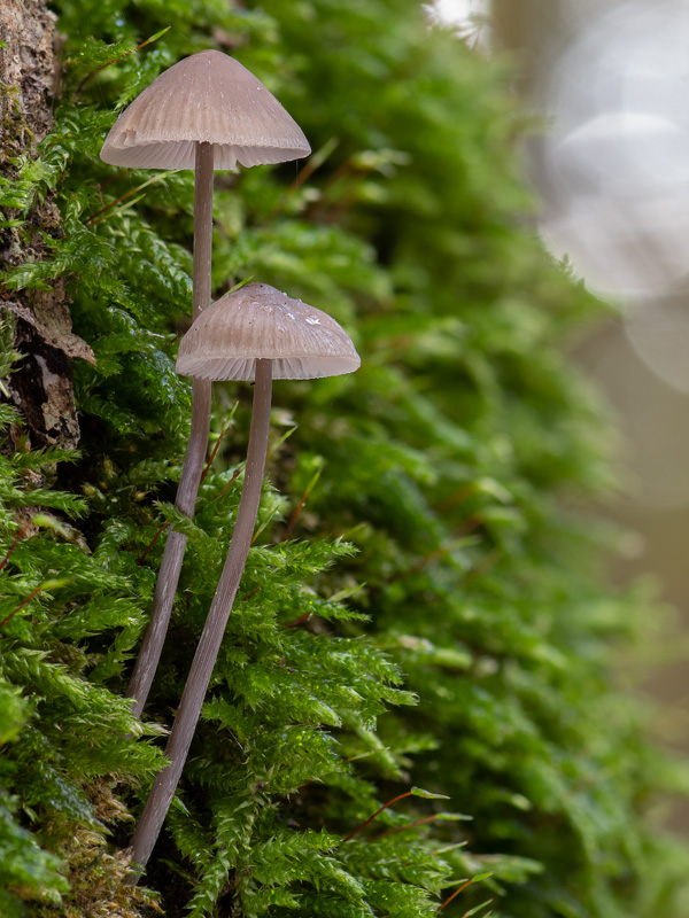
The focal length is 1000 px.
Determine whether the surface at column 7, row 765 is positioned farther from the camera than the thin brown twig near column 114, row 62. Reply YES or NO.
NO
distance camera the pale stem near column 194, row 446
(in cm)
9.1 cm
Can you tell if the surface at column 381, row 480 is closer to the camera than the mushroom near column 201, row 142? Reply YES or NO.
NO
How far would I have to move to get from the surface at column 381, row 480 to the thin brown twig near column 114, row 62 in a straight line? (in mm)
64 mm
